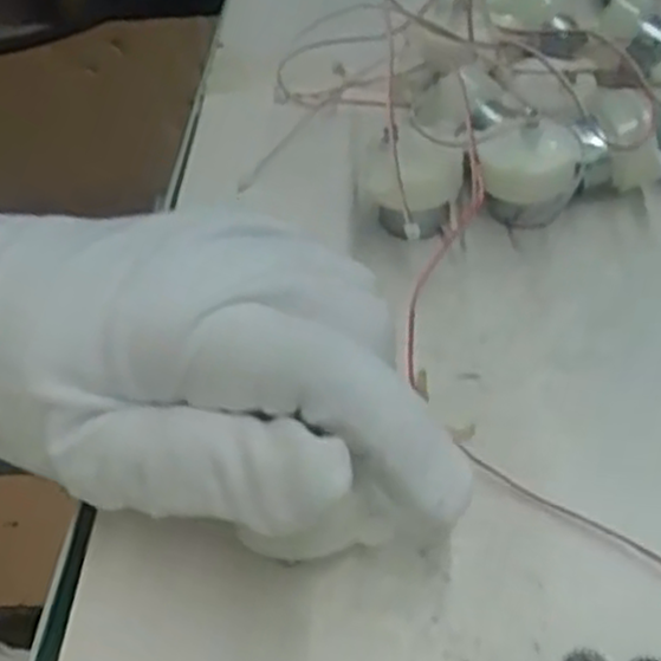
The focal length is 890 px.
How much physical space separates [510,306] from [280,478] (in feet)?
0.384

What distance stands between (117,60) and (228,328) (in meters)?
0.569

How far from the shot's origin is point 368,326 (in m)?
0.201

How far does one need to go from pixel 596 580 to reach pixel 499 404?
0.188 ft

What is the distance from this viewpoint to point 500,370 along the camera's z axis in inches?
9.91

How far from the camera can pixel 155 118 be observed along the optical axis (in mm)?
721

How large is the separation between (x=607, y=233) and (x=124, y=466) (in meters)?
0.180

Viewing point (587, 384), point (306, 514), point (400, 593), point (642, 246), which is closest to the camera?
point (306, 514)

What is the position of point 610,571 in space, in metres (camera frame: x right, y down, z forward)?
(0.066, 0.056, 0.203)

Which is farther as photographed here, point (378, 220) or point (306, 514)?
point (378, 220)

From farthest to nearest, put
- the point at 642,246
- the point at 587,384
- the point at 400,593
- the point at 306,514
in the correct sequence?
1. the point at 642,246
2. the point at 587,384
3. the point at 400,593
4. the point at 306,514

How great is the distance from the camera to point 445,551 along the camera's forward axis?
0.209 meters

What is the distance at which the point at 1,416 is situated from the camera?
20.8cm

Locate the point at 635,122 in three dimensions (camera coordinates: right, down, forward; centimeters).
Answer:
(10.0, -6.8, 29.1)

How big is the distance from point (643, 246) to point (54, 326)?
7.31 inches

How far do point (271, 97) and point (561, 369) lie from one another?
17.4 centimetres

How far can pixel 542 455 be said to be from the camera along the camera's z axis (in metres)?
0.240

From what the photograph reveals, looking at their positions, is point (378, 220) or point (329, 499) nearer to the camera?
point (329, 499)

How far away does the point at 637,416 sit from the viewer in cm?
25.2

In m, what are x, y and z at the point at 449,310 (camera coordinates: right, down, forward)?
(0.037, -0.006, 0.272)

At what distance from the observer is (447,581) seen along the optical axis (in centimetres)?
20.5

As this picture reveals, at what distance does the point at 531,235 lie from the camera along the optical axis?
296 millimetres
